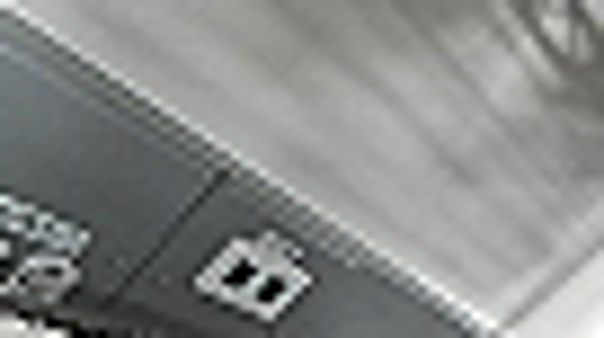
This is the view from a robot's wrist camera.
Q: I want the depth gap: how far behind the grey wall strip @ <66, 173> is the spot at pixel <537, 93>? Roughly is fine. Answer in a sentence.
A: How much farther the spot at pixel <537, 93> is than the grey wall strip @ <66, 173> from the camera: 222 millimeters.
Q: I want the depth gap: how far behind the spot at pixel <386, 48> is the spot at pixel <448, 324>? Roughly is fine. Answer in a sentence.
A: How much farther the spot at pixel <448, 324> is than the spot at pixel <386, 48> from the camera: 122 millimeters.
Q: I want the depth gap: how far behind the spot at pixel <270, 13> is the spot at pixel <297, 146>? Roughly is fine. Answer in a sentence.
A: How much farther the spot at pixel <297, 146> is than the spot at pixel <270, 13> from the camera: 60 millimeters.
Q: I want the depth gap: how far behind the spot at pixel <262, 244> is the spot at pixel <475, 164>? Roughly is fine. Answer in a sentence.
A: How much farther the spot at pixel <475, 164> is than the spot at pixel <262, 244> from the camera: 149 millimeters.
